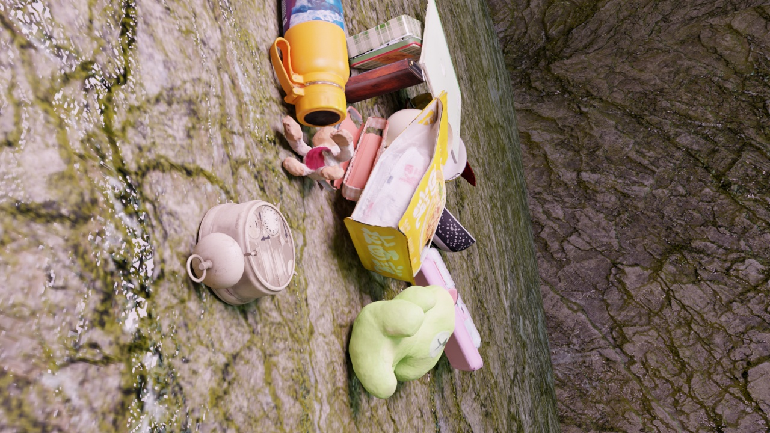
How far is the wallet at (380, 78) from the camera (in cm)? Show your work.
Edges: (344, 91), (422, 68)
True size ≈ 11.5 cm
Size in pixels = sqrt((422 - 344)^2 + (91 - 68)^2) = 81 px
Focal length ≈ 550 px
Distance from the camera = focal length * true size / size in pixels = 550 * 11.5 / 81 = 78.1 cm
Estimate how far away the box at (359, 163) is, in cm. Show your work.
Edges: (383, 118), (344, 197)
True size ≈ 12.2 cm
Size in pixels = sqrt((383 - 344)^2 + (197 - 118)^2) = 88 px
Distance from the camera = focal length * true size / size in pixels = 550 * 12.2 / 88 = 76.2 cm
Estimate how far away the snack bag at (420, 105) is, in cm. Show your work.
Edges: (421, 93), (473, 186)
True size ≈ 22.5 cm
Size in pixels = sqrt((473 - 421)^2 + (186 - 93)^2) = 107 px
Distance from the camera = focal length * true size / size in pixels = 550 * 22.5 / 107 = 115.7 cm
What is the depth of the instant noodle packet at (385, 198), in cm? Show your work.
Edges: (444, 91), (370, 270)
True size ≈ 25.9 cm
Size in pixels = sqrt((444 - 370)^2 + (270 - 91)^2) = 194 px
Distance from the camera = focal length * true size / size in pixels = 550 * 25.9 / 194 = 73.4 cm
